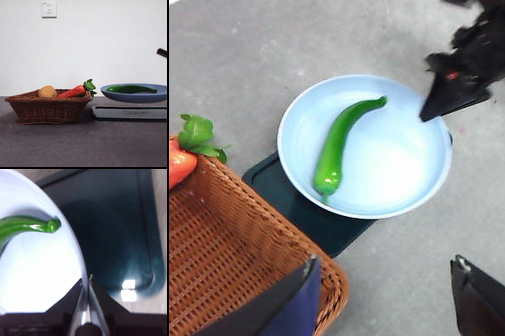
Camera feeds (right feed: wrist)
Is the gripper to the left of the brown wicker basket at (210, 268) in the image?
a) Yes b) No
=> b)
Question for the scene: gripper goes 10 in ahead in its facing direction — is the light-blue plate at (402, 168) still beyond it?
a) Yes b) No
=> a)
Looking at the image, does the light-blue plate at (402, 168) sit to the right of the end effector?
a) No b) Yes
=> b)
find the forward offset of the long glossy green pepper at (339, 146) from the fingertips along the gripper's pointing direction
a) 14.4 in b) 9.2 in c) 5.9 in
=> a)
